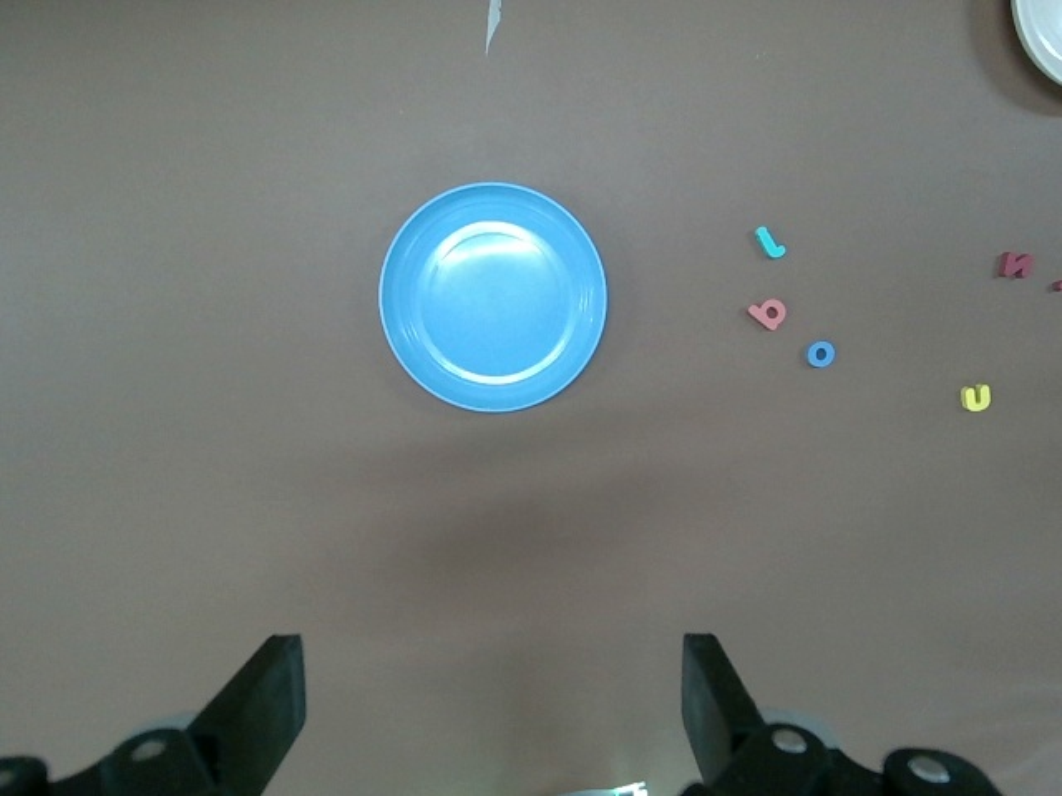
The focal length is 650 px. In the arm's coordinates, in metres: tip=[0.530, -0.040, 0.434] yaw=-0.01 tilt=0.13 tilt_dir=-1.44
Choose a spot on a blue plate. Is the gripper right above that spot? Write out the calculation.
Blue plate: pixel (492, 281)
Going straight down, the gripper lands at: (515, 371)
Gap right in the image ≈ -0.019 m
Gap up in the image ≈ 0.082 m
Image right, in the arm's axes = (cos(yaw), sin(yaw)) = (cos(-0.01), sin(-0.01)) = (1.000, -0.010)
Image up, in the arm's axes = (-sin(yaw), cos(yaw)) = (0.010, 1.000)
Move = gap right * image right + gap up * image up = -0.019 * (1.000, -0.010) + 0.082 * (0.010, 1.000) = (-0.018, 0.082) m
Goal = tip + move = (0.530, -0.040) + (-0.018, 0.082) = (0.512, 0.042) m
Length of the move = sqrt((-0.018)^2 + 0.082^2) = 0.084 m
Lined up (within 0.02 m)? 0.084 >= 0.02, so no
